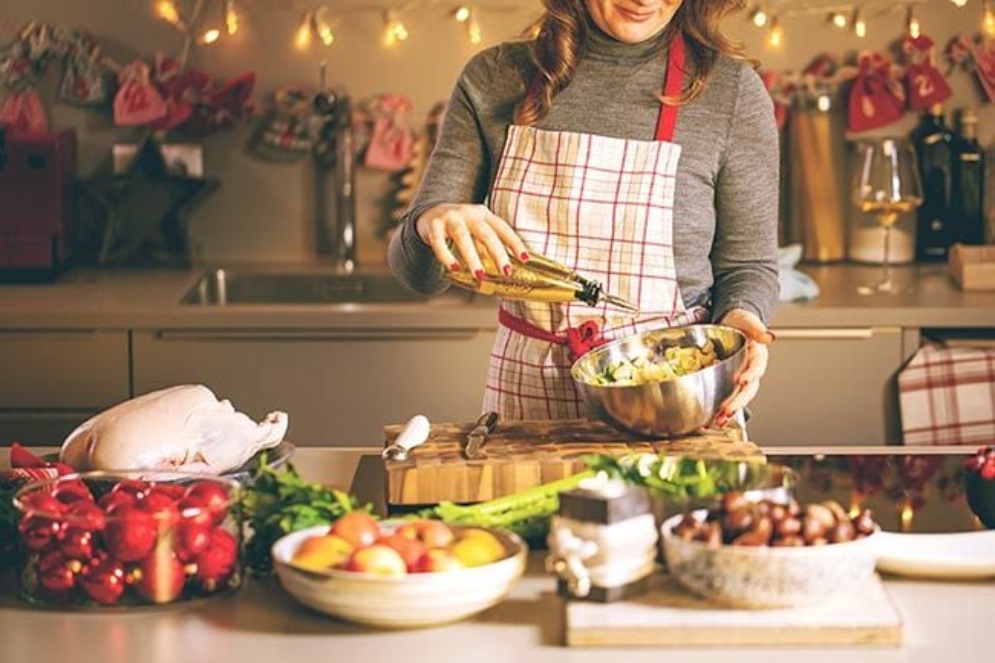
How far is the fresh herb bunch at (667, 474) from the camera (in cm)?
174.0
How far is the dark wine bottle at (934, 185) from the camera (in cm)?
380.1
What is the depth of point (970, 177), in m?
3.781
